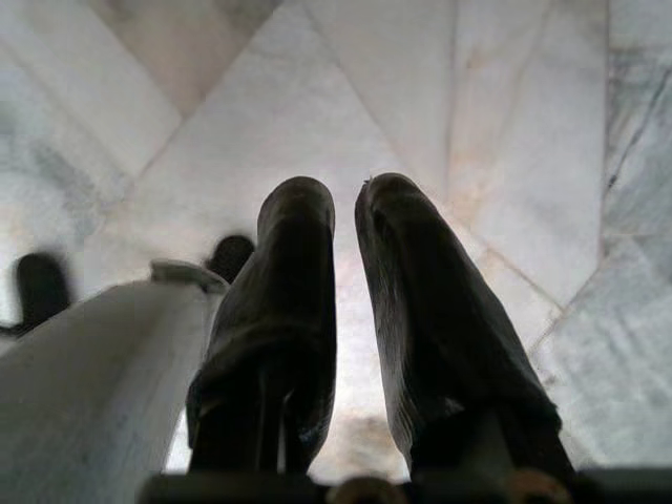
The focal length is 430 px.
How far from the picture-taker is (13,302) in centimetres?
59.5

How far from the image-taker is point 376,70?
23.91 inches

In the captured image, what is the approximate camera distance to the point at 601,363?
70.5cm

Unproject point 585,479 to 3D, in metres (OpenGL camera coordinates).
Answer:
(0.035, -0.033, -0.060)

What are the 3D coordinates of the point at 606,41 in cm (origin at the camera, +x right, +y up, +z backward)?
(40.4, 30.6, -63.3)

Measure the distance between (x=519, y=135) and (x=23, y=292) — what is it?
747 mm

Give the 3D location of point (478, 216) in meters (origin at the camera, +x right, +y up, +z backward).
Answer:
(0.219, 0.045, -0.654)

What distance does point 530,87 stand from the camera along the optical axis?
24.94 inches

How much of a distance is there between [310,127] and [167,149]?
20.2 cm

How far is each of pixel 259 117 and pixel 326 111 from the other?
0.09 m

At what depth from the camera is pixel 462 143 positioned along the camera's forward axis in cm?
63.4

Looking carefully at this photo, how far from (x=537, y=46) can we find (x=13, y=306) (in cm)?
84.4

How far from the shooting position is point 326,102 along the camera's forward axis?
0.60 m

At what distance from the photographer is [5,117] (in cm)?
57.1

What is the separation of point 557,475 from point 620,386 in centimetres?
81.1

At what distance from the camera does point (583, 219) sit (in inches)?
26.44

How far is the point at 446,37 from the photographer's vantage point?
2.011 ft

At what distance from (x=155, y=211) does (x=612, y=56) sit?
71.3 centimetres
